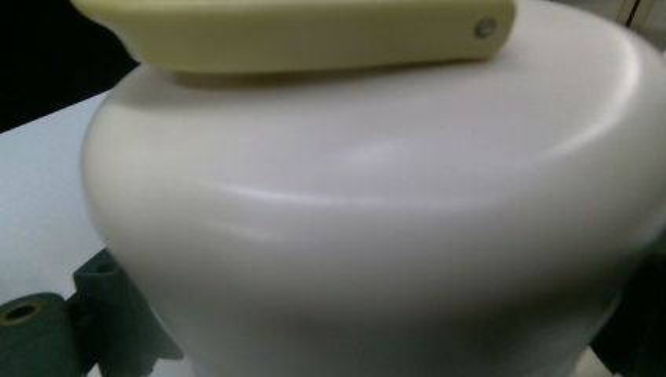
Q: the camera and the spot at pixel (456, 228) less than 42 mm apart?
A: No
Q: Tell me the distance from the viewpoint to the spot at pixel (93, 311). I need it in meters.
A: 0.070 m
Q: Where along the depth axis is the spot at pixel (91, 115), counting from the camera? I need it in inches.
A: 13.3 in
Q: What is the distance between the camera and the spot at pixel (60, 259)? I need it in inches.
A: 7.3 in
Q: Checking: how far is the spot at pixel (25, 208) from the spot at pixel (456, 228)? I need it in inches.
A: 11.1 in
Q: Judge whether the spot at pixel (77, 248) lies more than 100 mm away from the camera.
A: Yes
